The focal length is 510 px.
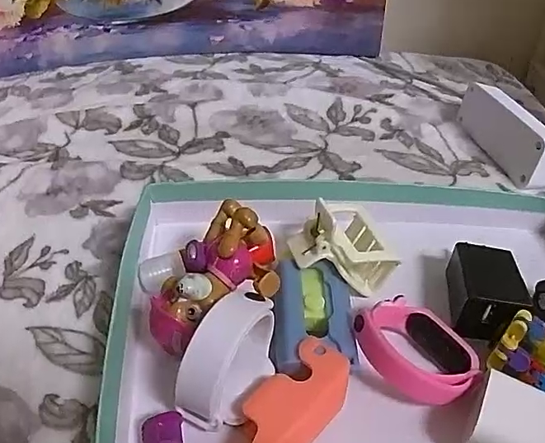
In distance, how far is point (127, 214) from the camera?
336 millimetres

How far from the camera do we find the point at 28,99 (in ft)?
1.574

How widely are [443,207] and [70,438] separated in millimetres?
270

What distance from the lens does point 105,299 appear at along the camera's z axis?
0.915 ft

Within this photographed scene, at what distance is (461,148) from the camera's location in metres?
0.430

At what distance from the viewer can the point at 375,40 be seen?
0.566 metres

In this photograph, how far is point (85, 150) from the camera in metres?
0.397

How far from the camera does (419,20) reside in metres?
0.621

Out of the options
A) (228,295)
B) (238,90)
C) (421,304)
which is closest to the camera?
(228,295)

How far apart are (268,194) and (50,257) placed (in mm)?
145

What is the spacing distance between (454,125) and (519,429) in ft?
1.103

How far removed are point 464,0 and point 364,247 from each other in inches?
19.52

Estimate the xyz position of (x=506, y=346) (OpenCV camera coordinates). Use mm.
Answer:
(114, 57, 222)

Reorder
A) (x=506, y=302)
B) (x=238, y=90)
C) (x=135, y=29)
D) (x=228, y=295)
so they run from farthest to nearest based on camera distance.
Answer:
(x=135, y=29) > (x=238, y=90) > (x=506, y=302) > (x=228, y=295)

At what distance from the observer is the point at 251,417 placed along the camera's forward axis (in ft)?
0.659

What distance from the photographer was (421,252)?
315mm

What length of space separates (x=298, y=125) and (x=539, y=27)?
18.03 inches

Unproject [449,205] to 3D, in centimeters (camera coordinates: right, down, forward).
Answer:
(12.0, -1.4, 33.3)

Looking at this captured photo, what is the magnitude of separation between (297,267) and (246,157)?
144mm

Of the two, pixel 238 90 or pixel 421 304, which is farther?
pixel 238 90

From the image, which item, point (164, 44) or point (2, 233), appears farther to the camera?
point (164, 44)

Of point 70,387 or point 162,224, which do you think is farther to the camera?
point 162,224

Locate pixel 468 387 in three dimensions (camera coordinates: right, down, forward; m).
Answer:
(0.097, 0.079, 0.226)
